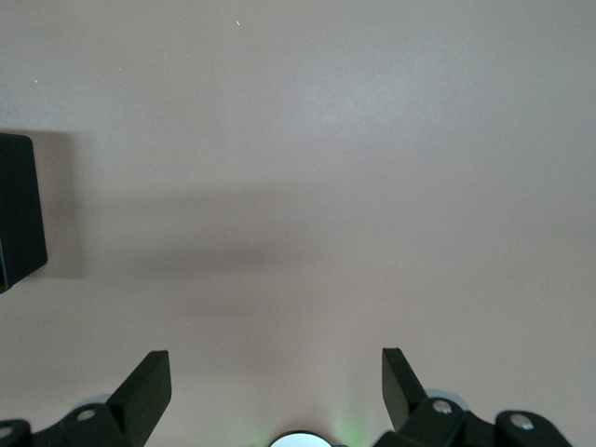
1. Which object lies further away from the lens, the spot at (200, 358) or the spot at (46, 67)? Tell me briefly.
The spot at (200, 358), I'd say.
2. how far away is the spot at (358, 379) from the camera in this shot
Tell me briefly.
Depth: 678 millimeters.
3. I need to know which of the spot at (160, 337) and the spot at (491, 126) is farther from the camera. Tell me briefly.
The farther one is the spot at (160, 337).
4. Depth reading at the spot at (204, 275)? Tell me briefly.
It's about 633 millimeters away.
5. The spot at (491, 126) and the spot at (204, 275): distance? Tell me briefly.
roughly 535 millimeters
6. Estimate the real-world distance between the spot at (160, 337) and the spot at (200, 358). Tell me briefly.
84 millimeters or so.
7. Kindly provide the distance between the spot at (46, 67) and the spot at (358, 379). Tell me briefly.
Just about 746 millimeters.
